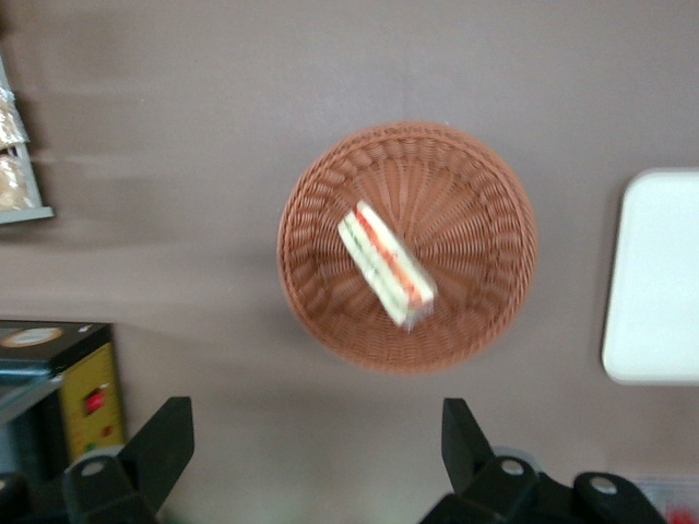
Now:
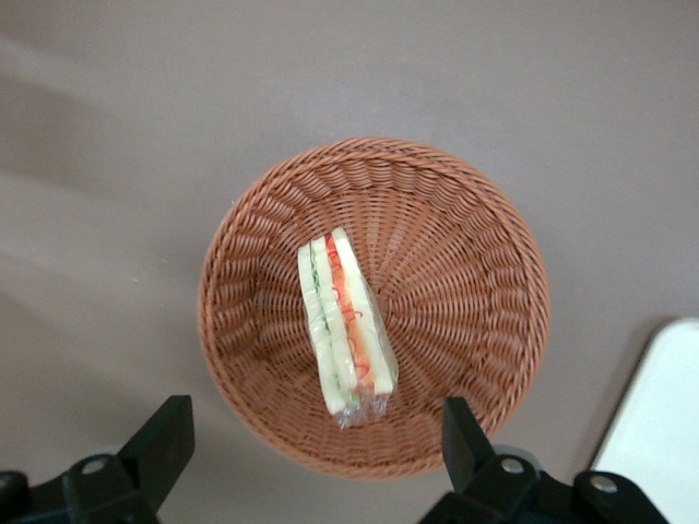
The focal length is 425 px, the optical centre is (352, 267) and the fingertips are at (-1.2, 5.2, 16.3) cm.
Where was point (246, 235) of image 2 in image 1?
[298, 229]
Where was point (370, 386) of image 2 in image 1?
[418, 299]
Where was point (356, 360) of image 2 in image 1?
[403, 285]
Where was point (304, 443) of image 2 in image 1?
[389, 359]
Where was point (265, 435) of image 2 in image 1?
[361, 361]
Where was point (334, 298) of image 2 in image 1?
[374, 250]
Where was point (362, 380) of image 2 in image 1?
[412, 296]
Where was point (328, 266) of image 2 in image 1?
[362, 231]
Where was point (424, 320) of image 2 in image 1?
[444, 245]
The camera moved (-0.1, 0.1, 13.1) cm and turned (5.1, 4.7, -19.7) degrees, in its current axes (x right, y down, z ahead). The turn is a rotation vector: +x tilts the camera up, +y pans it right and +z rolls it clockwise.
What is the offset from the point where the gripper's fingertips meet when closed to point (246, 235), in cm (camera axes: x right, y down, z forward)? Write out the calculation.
In image 1: (298, 229)
Lens distortion: small
Without the rotation = (298, 229) rotated by (-5.1, -4.7, 19.7) degrees = (273, 244)
Parallax in x = 273 - 246 = 27 px
Pixels from centre = 273 - 352 = -79 px
Depth = (focal length * move right - pixels from centre * move ahead) / parallax = (425 * (-0.1) - (-79) * 13.1) / 27 = (-42.5 - (-1034.9)) / 27 = 992.4 / 27 = 36.8 cm
Right of the camera = (x - centre x) * depth / focal length = (246 - 352) * 36.8 / 425 = -9.2 cm
Down from the camera = (y - centre y) * depth / focal length = (235 - 267) * 36.8 / 425 = -2.8 cm
From the fingertips = (right, down, depth) - fingertips = (-9.2, -2.8, 36.8) - (-1.2, 5.2, 16.3) = (-8.0, -8.0, 20.5) cm
Between the fingers? no
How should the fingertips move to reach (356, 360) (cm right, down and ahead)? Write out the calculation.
In image 1: (403, 285)
Lens distortion: small
Without the rotation = (403, 285) rotated by (-5.1, -4.7, 19.7) degrees = (353, 333)
Parallax in y = 333 - 360 = -27 px
Pixels from centre = 333 - 267 = 66 px
Depth = (focal length * move down - pixels from centre * move ahead) / parallax = (425 * 0.1 - 66 * 13.1) / (-27) = (42.5 - 864.6) / (-27) = -822.1 / (-27) = 30.4 cm
Right of the camera = (x - centre x) * depth / focal length = (356 - 352) * 30.4 / 425 = 0.3 cm
Down from the camera = (y - centre y) * depth / focal length = (360 - 267) * 30.4 / 425 = 6.7 cm
From the fingertips = (right, down, depth) - fingertips = (0.3, 6.7, 30.4) - (-1.2, 5.2, 16.3) = (1.5, 1.5, 14.1) cm
Between the fingers? no
